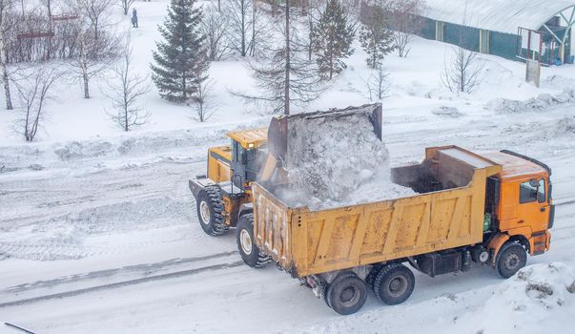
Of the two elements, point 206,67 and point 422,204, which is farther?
point 206,67

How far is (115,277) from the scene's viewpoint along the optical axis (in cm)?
1376

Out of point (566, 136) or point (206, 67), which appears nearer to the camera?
point (566, 136)

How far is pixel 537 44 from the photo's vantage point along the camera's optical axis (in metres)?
35.6

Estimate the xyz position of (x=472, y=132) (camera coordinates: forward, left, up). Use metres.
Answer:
(24.09, -6.28, 1.18)

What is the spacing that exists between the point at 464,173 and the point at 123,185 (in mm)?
9788

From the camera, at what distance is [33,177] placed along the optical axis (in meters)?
19.7

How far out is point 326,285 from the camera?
11922mm

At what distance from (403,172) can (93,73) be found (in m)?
18.7

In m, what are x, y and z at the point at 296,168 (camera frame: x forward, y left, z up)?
(13.08, -0.16, -0.03)

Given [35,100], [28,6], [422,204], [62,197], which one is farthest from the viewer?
[28,6]

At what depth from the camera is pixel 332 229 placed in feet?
37.3

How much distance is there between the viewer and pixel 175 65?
27.9 metres

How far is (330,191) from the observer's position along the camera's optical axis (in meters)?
13.1

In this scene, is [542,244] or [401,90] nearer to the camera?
[542,244]

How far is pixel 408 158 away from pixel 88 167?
9422mm

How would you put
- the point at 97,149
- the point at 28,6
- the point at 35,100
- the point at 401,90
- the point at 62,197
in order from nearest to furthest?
the point at 62,197
the point at 97,149
the point at 35,100
the point at 401,90
the point at 28,6

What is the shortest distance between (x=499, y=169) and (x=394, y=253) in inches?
96.0

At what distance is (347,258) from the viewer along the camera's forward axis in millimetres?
11688

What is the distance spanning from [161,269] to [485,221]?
632cm

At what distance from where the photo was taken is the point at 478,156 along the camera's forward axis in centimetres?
1328

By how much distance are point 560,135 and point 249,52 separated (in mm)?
17972

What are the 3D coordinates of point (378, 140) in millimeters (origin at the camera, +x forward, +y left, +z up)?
(13711, -1750, 507)
